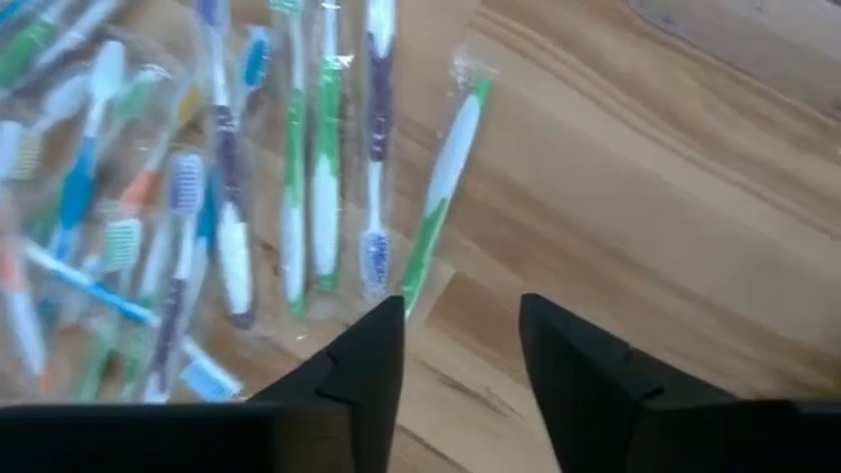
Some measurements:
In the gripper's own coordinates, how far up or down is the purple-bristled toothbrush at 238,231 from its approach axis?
down 2.1 centimeters
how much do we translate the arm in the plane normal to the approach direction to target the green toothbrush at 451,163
left 0.0 centimeters / up 1.6 centimeters
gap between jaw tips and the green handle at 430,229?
10.4 centimeters
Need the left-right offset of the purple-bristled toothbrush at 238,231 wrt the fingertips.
left 11.2 centimeters
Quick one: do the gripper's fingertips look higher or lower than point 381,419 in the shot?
higher
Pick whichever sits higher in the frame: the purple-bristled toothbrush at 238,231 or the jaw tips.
the purple-bristled toothbrush at 238,231
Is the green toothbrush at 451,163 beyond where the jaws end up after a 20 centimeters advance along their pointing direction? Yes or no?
no
